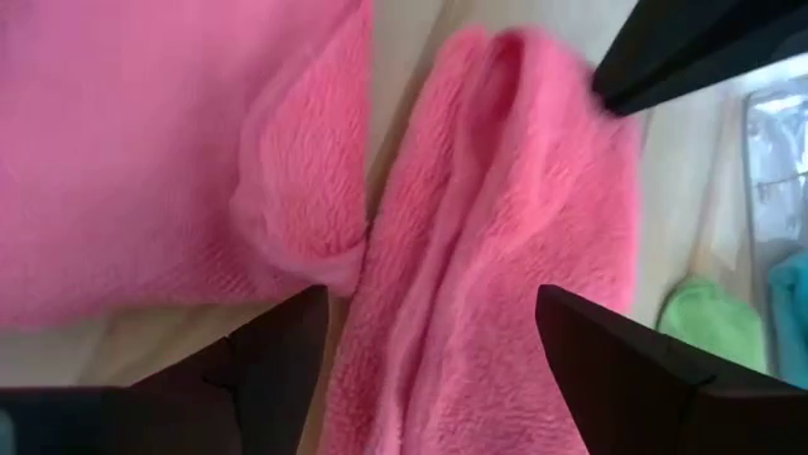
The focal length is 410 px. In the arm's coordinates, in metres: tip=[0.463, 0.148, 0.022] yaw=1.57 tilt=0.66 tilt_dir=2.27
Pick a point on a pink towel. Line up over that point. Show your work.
Pink towel: at (506, 219)
Going straight down, the gripper lands at: (417, 295)
Offset right in the picture ≈ 0.020 m
Offset up in the picture ≈ 0.022 m
Picture right, in the arm's axes = (cos(yaw), sin(yaw)) = (cos(1.57), sin(1.57)) = (0.001, 1.000)
Picture up, in the arm's axes = (-sin(yaw), cos(yaw)) = (-1.000, 0.001)
Move = offset right × picture right + offset up × picture up = 0.020 × (0.001, 1.000) + 0.022 × (-1.000, 0.001) = (-0.022, 0.020) m
Target = tip + move = (0.463, 0.148) + (-0.022, 0.020) = (0.441, 0.168) m
Distance to move = √((-0.022)² + 0.020²) = 0.030 m
Lined up before the move (within 0.02 m)? 0.030 ≥ 0.02, so no
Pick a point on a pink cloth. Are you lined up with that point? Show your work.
Pink cloth: at (186, 109)
Going straight down, the gripper lands at: (417, 295)
Offset right in the picture ≈ -0.060 m
Offset up in the picture ≈ 0.047 m
Picture right, in the arm's axes = (cos(yaw), sin(yaw)) = (cos(1.57), sin(1.57)) = (0.001, 1.000)
Picture up, in the arm's axes = (-sin(yaw), cos(yaw)) = (-1.000, 0.001)
Move = offset right × picture right + offset up × picture up = -0.060 × (0.001, 1.000) + 0.047 × (-1.000, 0.001) = (-0.047, -0.060) m
Target = tip + move = (0.463, 0.148) + (-0.047, -0.060) = (0.416, 0.088) m
Distance to move = √((-0.047)² + (-0.060)²) = 0.076 m
Lined up (within 0.02 m)? 0.076 ≥ 0.02, so no
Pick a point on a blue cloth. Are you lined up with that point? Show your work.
Blue cloth: at (789, 272)
Going straight down, the gripper lands at: (417, 295)
Offset right in the picture ≈ 0.317 m
Offset up in the picture ≈ -0.003 m
Picture right, in the arm's axes = (cos(yaw), sin(yaw)) = (cos(1.57), sin(1.57)) = (0.001, 1.000)
Picture up, in the arm's axes = (-sin(yaw), cos(yaw)) = (-1.000, 0.001)
Move = offset right × picture right + offset up × picture up = 0.317 × (0.001, 1.000) + (-0.003) × (-1.000, 0.001) = (0.003, 0.317) m
Target = tip + move = (0.463, 0.148) + (0.003, 0.317) = (0.466, 0.465) m
Distance to move = √(0.003² + 0.317²) = 0.317 m
Lined up (within 0.02 m)? 0.317 ≥ 0.02, so no
